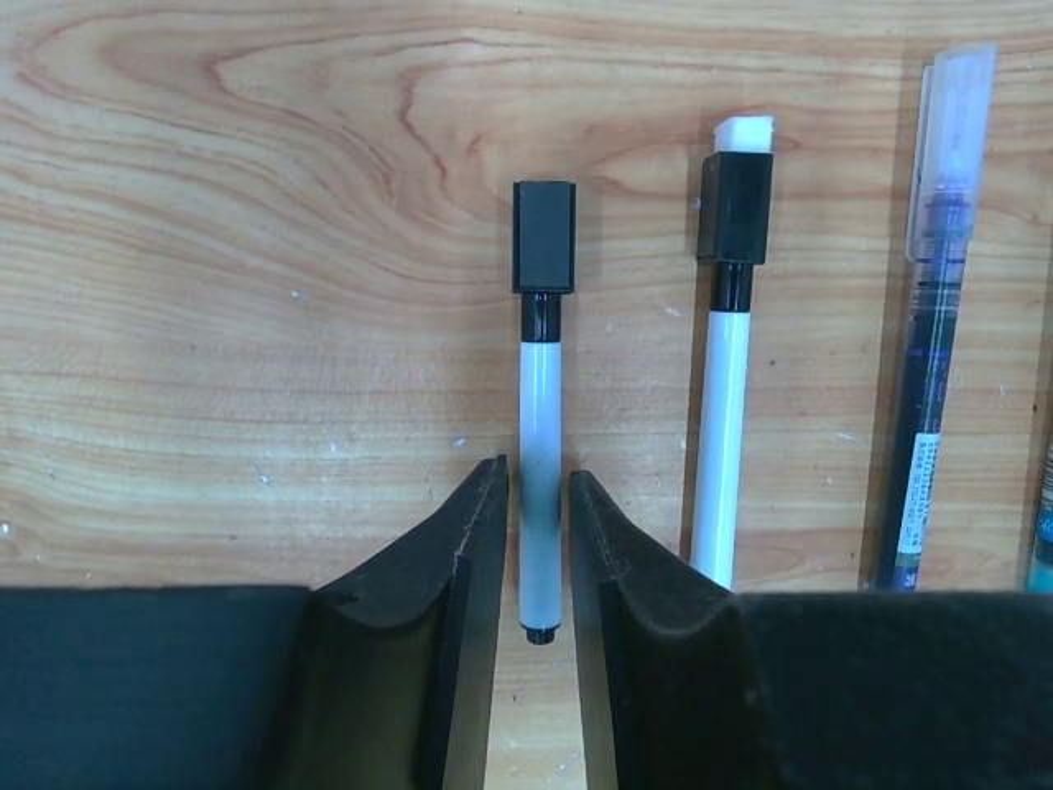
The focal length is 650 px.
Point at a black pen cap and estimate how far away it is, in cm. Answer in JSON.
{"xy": [545, 236], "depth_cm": 13.1}
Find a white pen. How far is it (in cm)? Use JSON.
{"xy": [721, 428], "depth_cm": 14.6}
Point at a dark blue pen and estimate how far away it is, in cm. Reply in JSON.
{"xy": [922, 412], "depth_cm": 14.7}
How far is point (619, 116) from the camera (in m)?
0.142
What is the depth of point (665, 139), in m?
0.143
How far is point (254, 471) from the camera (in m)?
0.147
